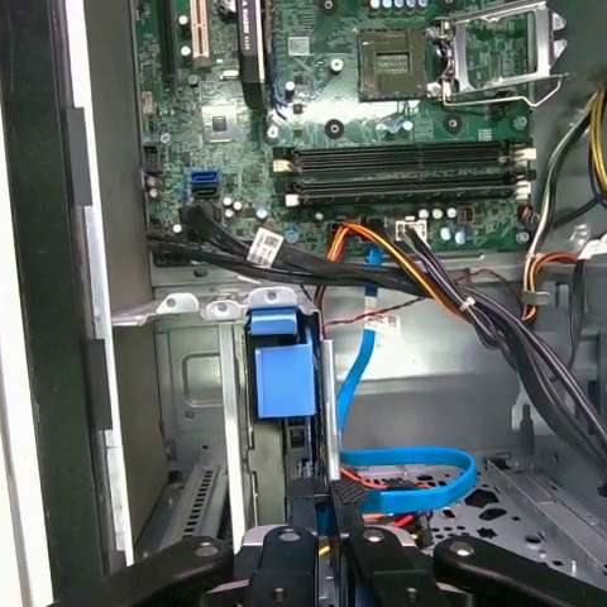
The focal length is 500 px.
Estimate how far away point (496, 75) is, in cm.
31.3
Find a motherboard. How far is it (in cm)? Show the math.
Pixel: (297, 116)
Endpoints: (142, 126), (529, 126)
Span in the image = 529 - 142 = 387 px
True span ≈ 24.4 cm
Depth = focal length * true span / span in the image = 500 * 24.4 / 387 = 31.5 cm
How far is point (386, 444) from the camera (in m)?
0.351
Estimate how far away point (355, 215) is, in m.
0.315
